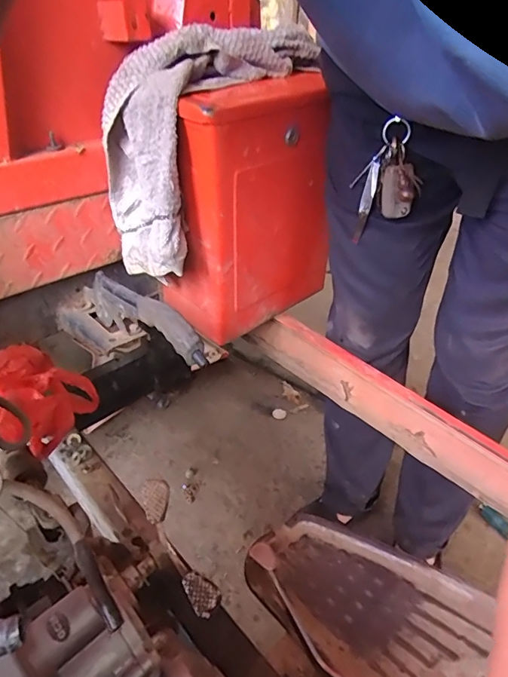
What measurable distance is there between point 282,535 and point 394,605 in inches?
6.38

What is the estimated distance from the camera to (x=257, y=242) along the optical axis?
0.663 meters

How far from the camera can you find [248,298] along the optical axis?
712 millimetres

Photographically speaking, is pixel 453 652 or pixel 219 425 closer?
pixel 453 652

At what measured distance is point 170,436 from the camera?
1172 mm

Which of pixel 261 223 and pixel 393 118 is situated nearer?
pixel 393 118

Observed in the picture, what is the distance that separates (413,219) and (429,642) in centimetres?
50.9

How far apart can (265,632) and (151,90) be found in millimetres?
873

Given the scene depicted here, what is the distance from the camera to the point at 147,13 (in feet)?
2.037

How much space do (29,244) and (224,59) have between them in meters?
0.367

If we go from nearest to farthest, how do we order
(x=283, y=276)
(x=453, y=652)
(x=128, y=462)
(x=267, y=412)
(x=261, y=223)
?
(x=453, y=652)
(x=261, y=223)
(x=283, y=276)
(x=128, y=462)
(x=267, y=412)

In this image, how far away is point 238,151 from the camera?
1.854 ft

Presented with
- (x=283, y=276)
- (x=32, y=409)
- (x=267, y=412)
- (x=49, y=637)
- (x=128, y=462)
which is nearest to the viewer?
(x=49, y=637)

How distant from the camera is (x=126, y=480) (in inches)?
41.92

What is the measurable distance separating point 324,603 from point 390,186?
52.2 centimetres

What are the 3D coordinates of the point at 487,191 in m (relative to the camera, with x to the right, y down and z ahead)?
(0.276, -0.174, 0.530)

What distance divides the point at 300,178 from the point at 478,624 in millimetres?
607

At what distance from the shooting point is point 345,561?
582 millimetres

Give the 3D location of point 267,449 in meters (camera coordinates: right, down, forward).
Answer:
(0.033, 0.278, 1.123)

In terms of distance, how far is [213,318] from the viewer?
70.2cm

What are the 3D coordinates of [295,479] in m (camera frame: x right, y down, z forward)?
(0.095, 0.327, 1.037)

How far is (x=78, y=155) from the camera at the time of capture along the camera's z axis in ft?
2.025

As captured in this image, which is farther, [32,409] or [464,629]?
[32,409]
